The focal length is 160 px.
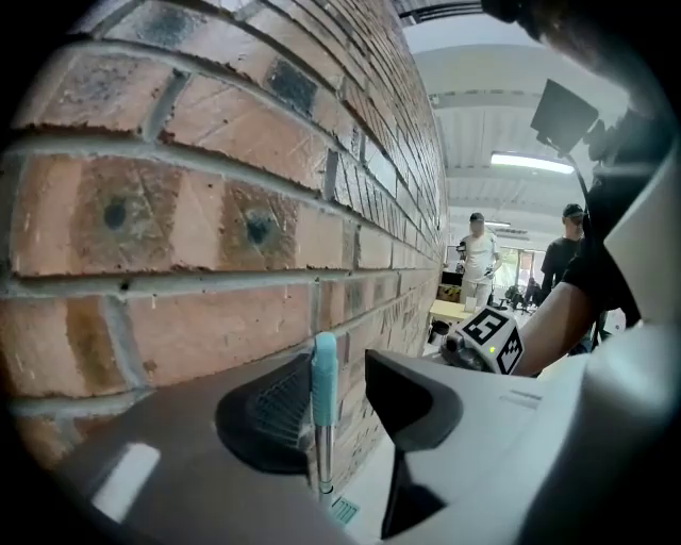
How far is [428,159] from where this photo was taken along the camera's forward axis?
0.575 m

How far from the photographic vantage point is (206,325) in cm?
6.8

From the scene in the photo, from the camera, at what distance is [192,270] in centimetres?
6.1

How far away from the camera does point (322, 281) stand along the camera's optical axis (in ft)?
0.455

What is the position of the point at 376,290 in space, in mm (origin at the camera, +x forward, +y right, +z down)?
(237, 55, 26)

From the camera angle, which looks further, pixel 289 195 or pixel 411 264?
pixel 411 264

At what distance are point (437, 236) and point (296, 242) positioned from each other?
1268mm

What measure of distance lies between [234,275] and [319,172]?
0.326 ft

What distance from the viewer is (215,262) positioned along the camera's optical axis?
2.75 inches

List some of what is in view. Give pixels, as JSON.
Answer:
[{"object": "teal grip", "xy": [325, 376]}]

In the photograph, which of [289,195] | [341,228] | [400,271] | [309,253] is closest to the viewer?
[289,195]

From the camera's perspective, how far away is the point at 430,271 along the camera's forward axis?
34.01 inches

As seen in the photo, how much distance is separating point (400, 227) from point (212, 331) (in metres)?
0.321

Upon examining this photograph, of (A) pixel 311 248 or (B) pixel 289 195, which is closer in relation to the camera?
(B) pixel 289 195

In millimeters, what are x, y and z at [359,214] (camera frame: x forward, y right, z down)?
(172, 21, -65)

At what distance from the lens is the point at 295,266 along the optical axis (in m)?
0.112

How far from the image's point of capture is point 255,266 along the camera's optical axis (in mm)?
88

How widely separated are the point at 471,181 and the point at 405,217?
3.888 m
